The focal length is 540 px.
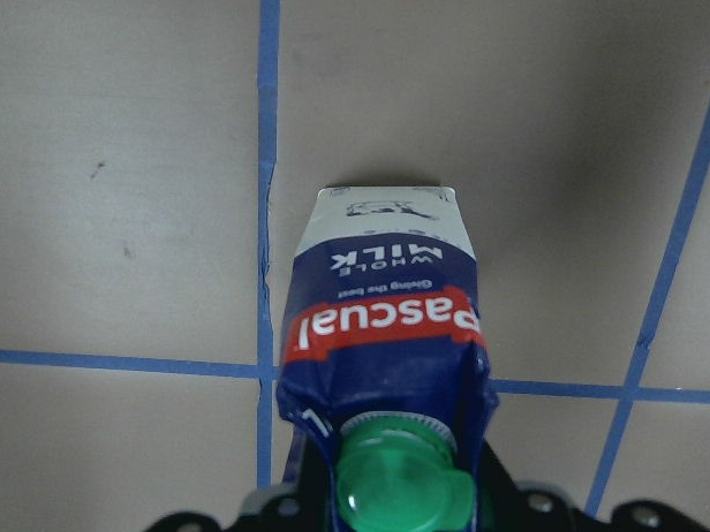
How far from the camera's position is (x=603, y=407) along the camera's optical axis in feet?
1.175

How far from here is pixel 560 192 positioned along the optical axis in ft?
0.992

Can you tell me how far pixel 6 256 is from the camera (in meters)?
0.321

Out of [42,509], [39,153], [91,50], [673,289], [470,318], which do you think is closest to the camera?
[470,318]

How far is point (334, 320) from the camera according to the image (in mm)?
151

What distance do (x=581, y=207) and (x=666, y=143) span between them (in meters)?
0.055

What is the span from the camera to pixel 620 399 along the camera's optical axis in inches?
13.99

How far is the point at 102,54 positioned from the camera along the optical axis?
0.909 ft

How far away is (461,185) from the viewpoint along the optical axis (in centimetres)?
30.2

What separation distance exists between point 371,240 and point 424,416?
0.077 metres

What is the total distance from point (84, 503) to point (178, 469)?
0.082 meters

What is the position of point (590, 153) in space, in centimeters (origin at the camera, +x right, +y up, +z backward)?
(12.9, 6.2, -29.4)

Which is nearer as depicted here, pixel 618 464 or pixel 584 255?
pixel 584 255

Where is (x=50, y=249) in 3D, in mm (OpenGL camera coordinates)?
(-182, 10, -319)

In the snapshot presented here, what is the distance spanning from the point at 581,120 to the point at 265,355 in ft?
0.761

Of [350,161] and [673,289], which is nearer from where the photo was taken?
[350,161]

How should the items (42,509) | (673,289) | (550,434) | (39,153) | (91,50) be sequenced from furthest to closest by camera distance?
(42,509) > (550,434) > (673,289) > (39,153) > (91,50)

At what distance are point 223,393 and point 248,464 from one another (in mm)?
62

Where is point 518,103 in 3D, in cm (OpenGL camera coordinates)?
(8.6, 8.6, -28.4)

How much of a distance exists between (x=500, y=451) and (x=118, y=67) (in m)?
0.338

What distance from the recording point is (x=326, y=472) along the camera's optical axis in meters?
0.136

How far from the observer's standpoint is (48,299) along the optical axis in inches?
13.09
